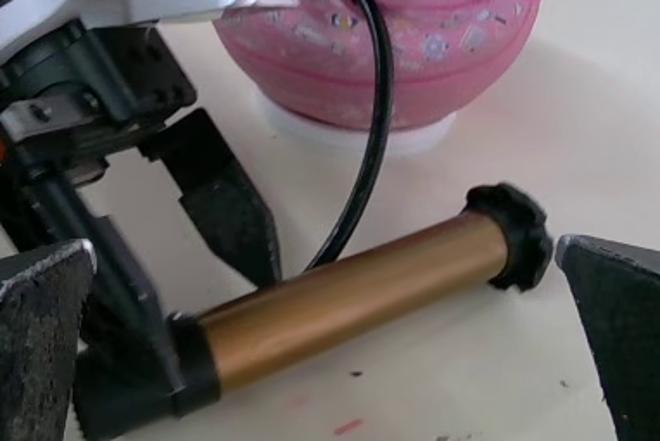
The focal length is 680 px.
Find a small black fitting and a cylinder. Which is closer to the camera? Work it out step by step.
Small black fitting: at (522, 220), depth ≈ 26.9 cm
Cylinder: at (265, 332), depth ≈ 23.2 cm
Depths: 23.2 < 26.9
Answer: cylinder
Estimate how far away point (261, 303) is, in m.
0.238
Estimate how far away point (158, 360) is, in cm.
20.9
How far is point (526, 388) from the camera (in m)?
0.248
